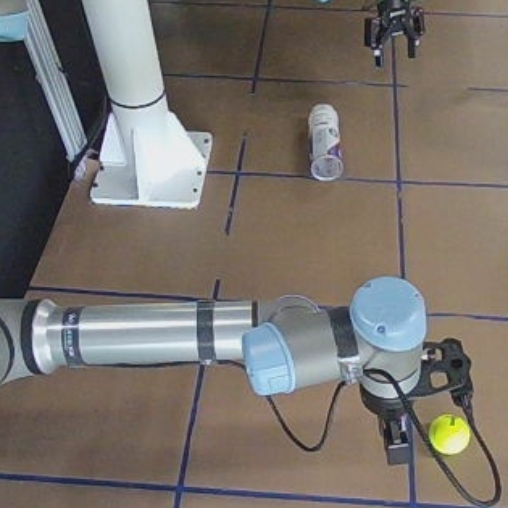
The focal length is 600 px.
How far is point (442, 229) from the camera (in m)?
1.371
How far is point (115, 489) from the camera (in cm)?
102.1
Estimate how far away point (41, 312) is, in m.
0.724
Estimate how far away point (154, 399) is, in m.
1.119
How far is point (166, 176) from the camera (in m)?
1.436
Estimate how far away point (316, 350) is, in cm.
60.7
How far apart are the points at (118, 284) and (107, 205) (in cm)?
24.5
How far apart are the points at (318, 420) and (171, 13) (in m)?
1.490
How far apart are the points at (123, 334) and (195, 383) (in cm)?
42.8
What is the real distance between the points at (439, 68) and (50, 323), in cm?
146.1
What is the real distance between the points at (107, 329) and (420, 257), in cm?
79.9
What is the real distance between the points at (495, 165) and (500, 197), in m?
0.115
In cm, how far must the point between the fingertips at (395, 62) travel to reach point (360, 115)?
26.4
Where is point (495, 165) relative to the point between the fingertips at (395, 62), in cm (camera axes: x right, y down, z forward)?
27.7, 19.7, 14.3
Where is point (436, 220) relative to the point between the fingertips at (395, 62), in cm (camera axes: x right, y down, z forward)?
10.0, 35.4, 3.5
